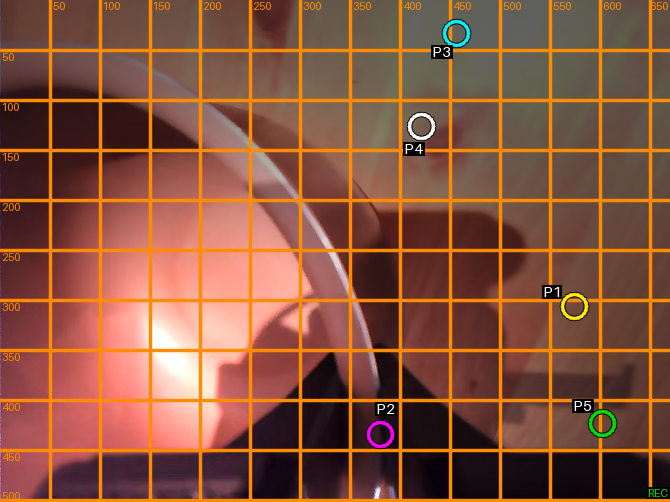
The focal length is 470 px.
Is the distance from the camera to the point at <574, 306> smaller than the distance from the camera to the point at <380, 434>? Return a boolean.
False
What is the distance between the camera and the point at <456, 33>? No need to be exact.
Roughly 18 cm
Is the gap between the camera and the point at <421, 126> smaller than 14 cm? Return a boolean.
False
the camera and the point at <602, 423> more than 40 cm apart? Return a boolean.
False
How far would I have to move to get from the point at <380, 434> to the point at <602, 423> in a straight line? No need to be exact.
Roughly 15 cm
